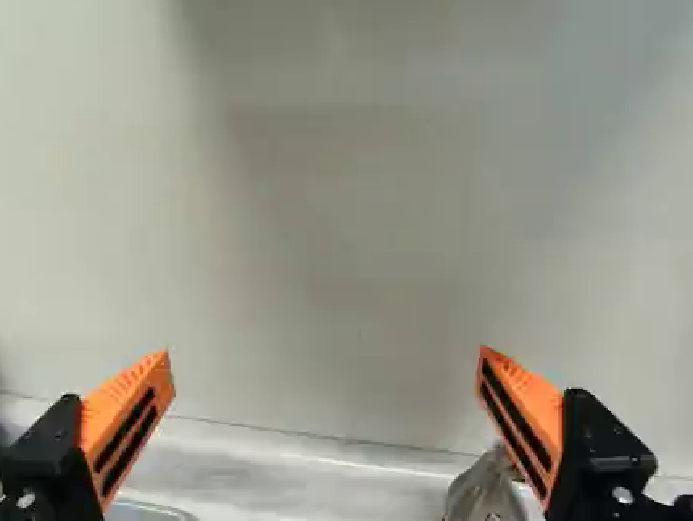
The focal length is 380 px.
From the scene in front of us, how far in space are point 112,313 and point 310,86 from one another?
27.1 centimetres

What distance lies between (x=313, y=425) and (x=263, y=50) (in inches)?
12.51

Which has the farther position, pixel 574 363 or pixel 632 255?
pixel 574 363

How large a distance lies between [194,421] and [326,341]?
190mm

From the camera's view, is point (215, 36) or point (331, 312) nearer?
point (215, 36)

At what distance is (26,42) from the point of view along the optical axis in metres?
0.24

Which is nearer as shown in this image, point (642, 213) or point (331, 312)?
point (642, 213)

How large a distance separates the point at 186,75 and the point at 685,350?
1.253 ft

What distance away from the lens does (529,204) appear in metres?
0.24

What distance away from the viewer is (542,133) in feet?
0.74

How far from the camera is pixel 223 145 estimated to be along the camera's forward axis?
0.26 metres

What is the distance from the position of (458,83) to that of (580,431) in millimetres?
182

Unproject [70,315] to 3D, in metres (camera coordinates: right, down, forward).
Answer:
(-0.266, 0.053, 0.351)

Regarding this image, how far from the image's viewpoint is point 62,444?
10.2 centimetres

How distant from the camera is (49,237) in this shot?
31.1 cm

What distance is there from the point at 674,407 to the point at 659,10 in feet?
0.89

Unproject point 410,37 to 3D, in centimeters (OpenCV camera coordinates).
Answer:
(3.4, -12.0, 21.3)

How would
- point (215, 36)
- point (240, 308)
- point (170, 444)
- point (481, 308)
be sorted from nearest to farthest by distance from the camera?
point (215, 36), point (481, 308), point (240, 308), point (170, 444)

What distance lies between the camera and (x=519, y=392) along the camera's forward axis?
0.14 meters

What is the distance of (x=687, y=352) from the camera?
10.90 inches

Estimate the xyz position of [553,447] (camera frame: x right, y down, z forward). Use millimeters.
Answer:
(64, 59, 122)

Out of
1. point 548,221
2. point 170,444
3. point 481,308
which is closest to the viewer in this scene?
point 548,221

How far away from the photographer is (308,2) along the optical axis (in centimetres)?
21.1
